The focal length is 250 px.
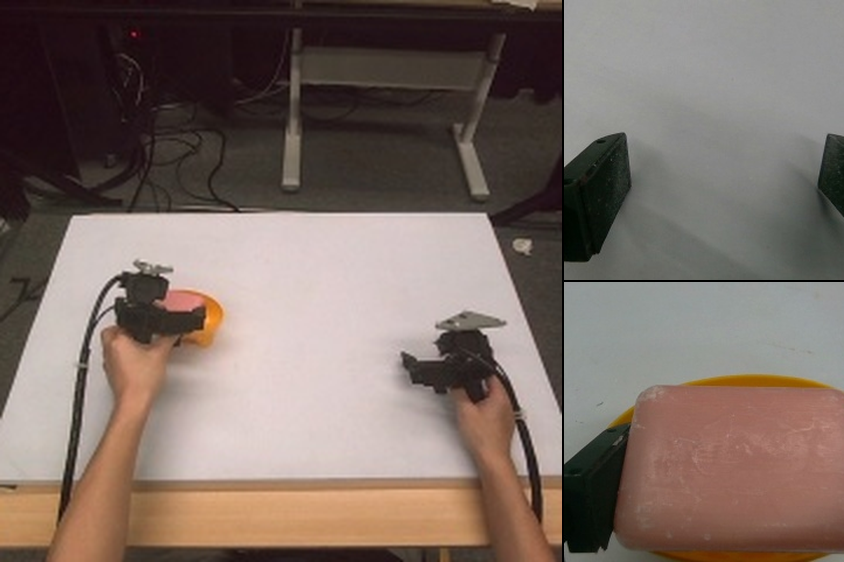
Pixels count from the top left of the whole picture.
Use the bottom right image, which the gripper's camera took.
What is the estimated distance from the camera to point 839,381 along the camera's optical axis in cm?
18.4

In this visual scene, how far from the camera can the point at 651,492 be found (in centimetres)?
7.0

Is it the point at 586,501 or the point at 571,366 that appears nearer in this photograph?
the point at 586,501

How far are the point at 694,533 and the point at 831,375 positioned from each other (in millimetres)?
168

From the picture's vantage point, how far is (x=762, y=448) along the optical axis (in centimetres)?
7.4

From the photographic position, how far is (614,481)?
0.075 metres

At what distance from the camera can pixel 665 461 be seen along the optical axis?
0.074 meters

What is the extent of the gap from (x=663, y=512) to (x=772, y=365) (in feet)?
0.498

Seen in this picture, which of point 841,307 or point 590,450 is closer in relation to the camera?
point 590,450

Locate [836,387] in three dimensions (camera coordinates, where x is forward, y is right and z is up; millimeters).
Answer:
(181, 97, 25)

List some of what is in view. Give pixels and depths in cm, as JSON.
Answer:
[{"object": "pink soap bar", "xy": [749, 470], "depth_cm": 7.2}]

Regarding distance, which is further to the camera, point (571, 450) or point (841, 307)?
point (841, 307)

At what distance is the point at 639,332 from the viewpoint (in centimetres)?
20.0

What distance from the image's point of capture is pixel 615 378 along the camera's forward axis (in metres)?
0.181

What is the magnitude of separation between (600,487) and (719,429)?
0.037 meters

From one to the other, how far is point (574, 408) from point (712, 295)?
0.147m

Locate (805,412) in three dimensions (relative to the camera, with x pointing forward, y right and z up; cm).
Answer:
(7.9, 3.2, 0.3)

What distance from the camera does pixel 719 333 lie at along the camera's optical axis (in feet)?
0.661
